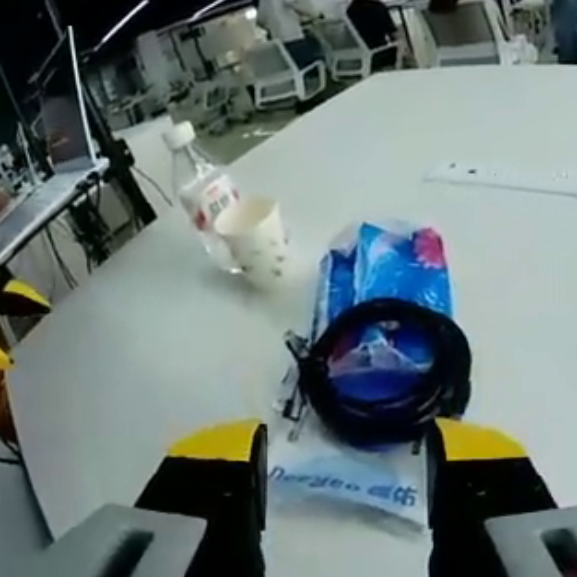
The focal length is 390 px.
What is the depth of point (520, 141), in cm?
48.9
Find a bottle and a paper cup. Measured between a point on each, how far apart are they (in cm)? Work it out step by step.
Bottle: pixel (203, 187), depth ≈ 37.0 cm
Paper cup: pixel (262, 225), depth ≈ 33.8 cm
Offset across the image ≈ 7.9 cm
Depth offset = 37.0 - 33.8 = 3.2 cm
Distance = sqrt(offset across the image^2 + depth offset^2) = sqrt(7.9^2 + 3.2^2) = 8.5 cm
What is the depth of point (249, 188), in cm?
62.5
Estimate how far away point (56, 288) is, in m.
1.47
